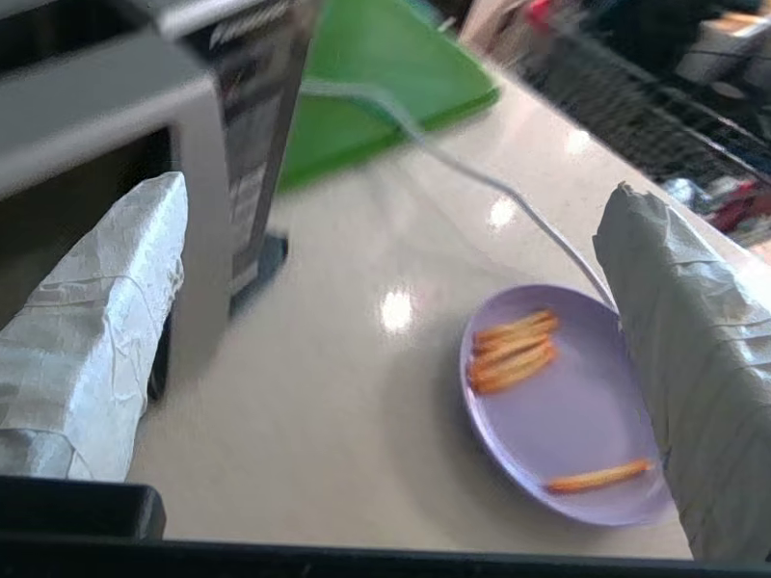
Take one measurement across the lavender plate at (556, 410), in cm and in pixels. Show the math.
Physical span ≈ 18.8 cm
Edges: (519, 286), (590, 523)
Span in pixels = sqrt((590 - 519)^2 + (523 - 286)^2) = 247 px
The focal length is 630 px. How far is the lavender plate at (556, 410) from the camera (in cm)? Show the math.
Depth = focal length * physical span / span in pixels = 630 * 18.8 / 247 = 48.0 cm
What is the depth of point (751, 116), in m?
1.00
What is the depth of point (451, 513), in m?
0.43
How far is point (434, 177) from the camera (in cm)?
61.9
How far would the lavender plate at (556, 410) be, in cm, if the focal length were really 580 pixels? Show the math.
Depth = focal length * physical span / span in pixels = 580 * 18.8 / 247 = 44.1 cm
